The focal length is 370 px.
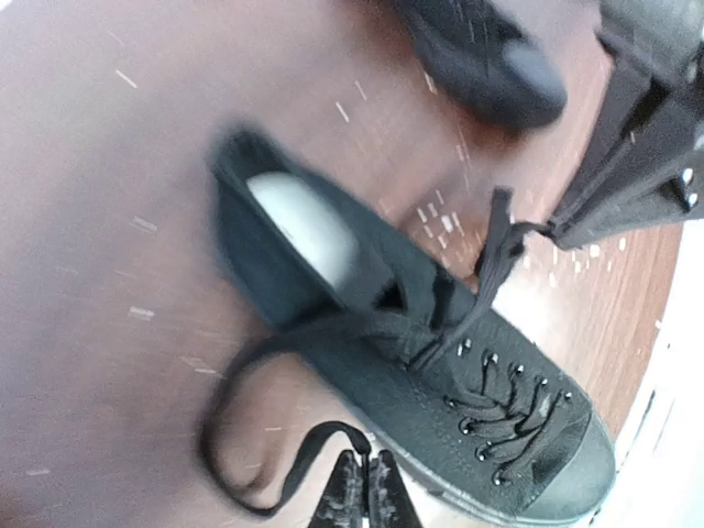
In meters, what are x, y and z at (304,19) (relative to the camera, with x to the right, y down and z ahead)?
(-0.041, -0.183, 0.219)

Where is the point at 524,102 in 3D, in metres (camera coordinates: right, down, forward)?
(0.098, -0.104, 0.192)

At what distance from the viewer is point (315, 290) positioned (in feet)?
0.435

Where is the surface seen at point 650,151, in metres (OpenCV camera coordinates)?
(0.094, -0.040, 0.090)

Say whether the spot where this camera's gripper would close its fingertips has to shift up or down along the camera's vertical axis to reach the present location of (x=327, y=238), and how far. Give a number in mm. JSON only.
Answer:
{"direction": "up", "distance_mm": 66}

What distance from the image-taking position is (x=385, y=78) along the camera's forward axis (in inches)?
8.56

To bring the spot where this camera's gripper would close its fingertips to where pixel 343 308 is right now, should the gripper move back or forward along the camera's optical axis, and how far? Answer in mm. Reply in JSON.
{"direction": "forward", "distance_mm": 36}

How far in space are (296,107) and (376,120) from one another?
49mm

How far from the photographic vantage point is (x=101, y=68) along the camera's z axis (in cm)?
18.8

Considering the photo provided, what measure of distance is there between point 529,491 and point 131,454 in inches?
7.70

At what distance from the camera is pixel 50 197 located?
0.167 meters

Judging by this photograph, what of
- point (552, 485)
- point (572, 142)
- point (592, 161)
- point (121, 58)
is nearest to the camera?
point (592, 161)

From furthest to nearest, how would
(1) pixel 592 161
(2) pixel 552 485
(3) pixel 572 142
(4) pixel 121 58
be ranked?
1. (3) pixel 572 142
2. (4) pixel 121 58
3. (2) pixel 552 485
4. (1) pixel 592 161

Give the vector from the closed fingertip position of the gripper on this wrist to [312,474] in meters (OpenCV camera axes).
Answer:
(-0.025, 0.046, 0.071)

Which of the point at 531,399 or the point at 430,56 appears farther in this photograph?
the point at 430,56

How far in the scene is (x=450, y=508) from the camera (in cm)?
17.0

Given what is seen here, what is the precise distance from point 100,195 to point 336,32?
0.187m

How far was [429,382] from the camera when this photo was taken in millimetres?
134

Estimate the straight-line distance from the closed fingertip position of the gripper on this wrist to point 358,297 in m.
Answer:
0.058

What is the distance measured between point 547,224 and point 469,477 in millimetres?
114

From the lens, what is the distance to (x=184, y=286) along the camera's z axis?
0.173m

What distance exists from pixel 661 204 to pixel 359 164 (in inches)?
6.10

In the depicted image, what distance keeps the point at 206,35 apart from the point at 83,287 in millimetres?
183

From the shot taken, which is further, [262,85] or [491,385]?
[262,85]

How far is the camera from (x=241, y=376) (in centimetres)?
16.9

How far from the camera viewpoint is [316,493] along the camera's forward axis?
0.163m

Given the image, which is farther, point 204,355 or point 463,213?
point 463,213
